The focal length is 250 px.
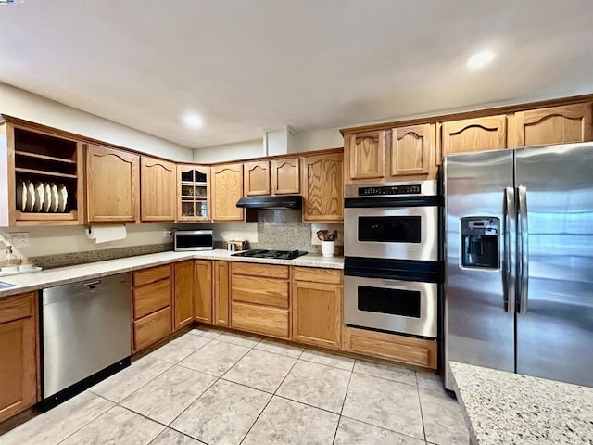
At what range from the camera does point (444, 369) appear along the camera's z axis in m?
2.06

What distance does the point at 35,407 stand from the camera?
6.06 feet

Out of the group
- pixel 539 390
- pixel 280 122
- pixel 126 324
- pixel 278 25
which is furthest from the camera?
pixel 280 122

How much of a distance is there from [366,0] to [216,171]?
8.65 ft

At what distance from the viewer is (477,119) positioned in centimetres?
206

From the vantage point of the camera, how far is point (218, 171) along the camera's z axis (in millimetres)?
3492

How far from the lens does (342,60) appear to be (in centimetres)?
189

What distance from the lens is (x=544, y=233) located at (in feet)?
5.57

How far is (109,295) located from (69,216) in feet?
2.74

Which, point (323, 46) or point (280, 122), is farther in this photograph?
point (280, 122)

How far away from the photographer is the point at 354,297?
242 centimetres

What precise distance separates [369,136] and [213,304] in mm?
2550

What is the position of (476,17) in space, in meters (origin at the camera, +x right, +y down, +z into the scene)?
(1.05, -1.19, 1.48)

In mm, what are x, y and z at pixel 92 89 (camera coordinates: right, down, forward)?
(-1800, -1171, 2246)

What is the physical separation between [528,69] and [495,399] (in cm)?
249

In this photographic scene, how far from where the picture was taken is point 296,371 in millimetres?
2299

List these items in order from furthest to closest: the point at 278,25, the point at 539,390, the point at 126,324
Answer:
the point at 126,324
the point at 278,25
the point at 539,390

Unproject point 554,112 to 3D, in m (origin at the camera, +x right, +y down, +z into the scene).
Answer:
(1.91, -0.81, 1.88)

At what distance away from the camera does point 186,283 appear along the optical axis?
3.09m

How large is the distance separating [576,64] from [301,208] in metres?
2.55

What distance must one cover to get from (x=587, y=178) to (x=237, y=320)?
10.5ft

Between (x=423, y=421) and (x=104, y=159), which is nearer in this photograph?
(x=423, y=421)
